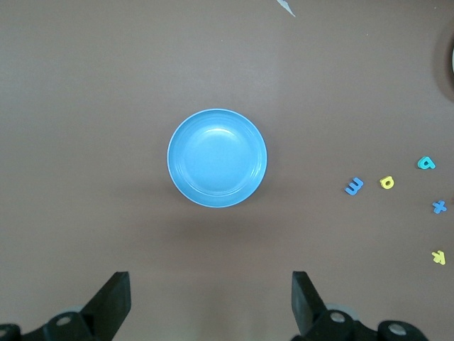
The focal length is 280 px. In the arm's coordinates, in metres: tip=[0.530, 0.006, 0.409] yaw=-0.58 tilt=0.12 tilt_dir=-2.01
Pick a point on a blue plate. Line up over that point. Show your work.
Blue plate: at (216, 158)
Where the gripper would land: (220, 163)
Error right in the picture ≈ -0.009 m
Error up in the picture ≈ 0.011 m
Picture right, in the arm's axes = (cos(yaw), sin(yaw)) = (cos(-0.58), sin(-0.58)) = (0.836, -0.548)
Picture up, in the arm's axes = (-sin(yaw), cos(yaw)) = (0.548, 0.836)
Move = error right · picture right + error up · picture up = -0.009 · (0.836, -0.548) + 0.011 · (0.548, 0.836) = (-0.001, 0.014) m
New position = tip + move = (0.530, 0.006) + (-0.001, 0.014) = (0.529, 0.020) m
Distance to move = √((-0.001)² + 0.014²) = 0.014 m
Lined up to begin with (within 0.02 m)? 0.014 < 0.02, so yes
